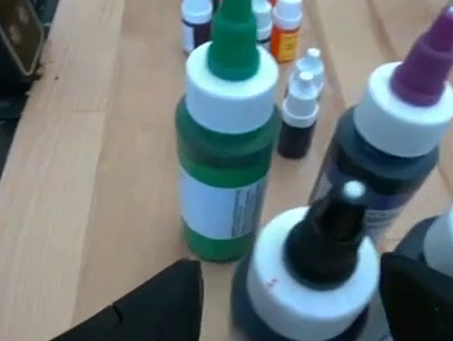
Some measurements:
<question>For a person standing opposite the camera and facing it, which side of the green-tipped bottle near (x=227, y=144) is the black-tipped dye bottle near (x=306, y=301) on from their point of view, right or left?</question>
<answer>Left</answer>
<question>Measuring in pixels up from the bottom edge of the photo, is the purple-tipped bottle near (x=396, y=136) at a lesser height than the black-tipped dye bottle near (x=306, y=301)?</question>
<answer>No</answer>
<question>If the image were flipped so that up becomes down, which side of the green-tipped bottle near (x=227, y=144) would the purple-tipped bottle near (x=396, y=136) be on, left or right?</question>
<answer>Right</answer>
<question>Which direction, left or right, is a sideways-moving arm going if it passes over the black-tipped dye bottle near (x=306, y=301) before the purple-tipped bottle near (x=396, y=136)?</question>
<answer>Right</answer>
